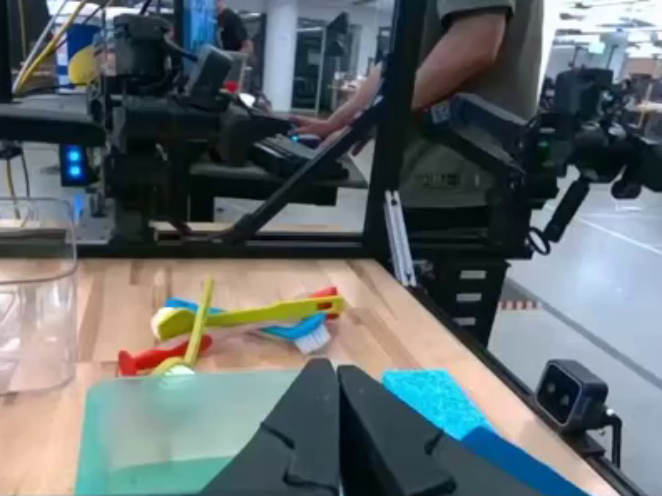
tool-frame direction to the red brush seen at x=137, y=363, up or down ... down
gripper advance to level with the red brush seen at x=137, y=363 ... 34.6cm
